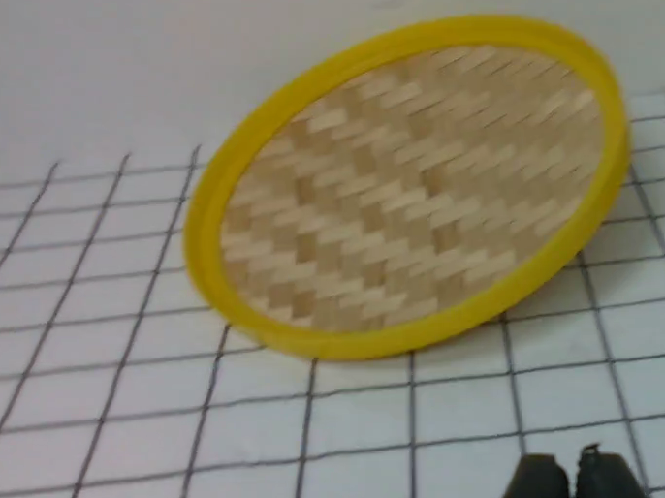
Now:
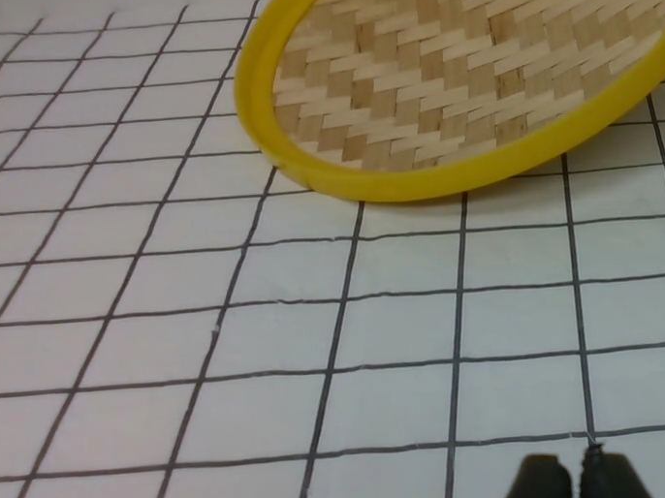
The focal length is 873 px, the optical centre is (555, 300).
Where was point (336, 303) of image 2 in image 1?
[296, 464]
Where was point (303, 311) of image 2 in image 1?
[265, 473]
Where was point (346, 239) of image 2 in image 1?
[301, 397]
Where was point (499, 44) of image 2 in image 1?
[433, 196]
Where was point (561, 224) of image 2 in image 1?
[503, 374]
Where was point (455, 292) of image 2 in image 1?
[408, 447]
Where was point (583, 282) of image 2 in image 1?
[527, 432]
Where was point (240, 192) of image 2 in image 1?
[196, 351]
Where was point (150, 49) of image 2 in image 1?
[95, 203]
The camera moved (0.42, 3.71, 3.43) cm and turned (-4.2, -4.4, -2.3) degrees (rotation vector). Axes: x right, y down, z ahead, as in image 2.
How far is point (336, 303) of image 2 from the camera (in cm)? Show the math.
In image 1: (296, 464)
Lens distortion: small
Without the rotation = (296, 464) rotated by (4.2, 4.4, 2.3) degrees = (365, 387)
Parallax in y = 387 - 303 = 84 px
Pixels from centre = 387 - 300 = 87 px
Depth = (focal length * move down - pixels from centre * move ahead) / parallax = (873 * 3.71 - 87 * 3.43) / 84 = (3238.83 - 298.41) / 84 = 2940.42 / 84 = 35.0 cm
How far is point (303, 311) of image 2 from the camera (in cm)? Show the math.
In image 1: (265, 473)
Lens distortion: small
Without the rotation = (265, 473) rotated by (4.2, 4.4, 2.3) degrees = (335, 394)
Parallax in y = 394 - 311 = 83 px
Pixels from centre = 394 - 300 = 94 px
Depth = (focal length * move down - pixels from centre * move ahead) / parallax = (873 * 3.71 - 94 * 3.43) / 83 = (3238.83 - 322.42) / 83 = 2916.41 / 83 = 35.1 cm
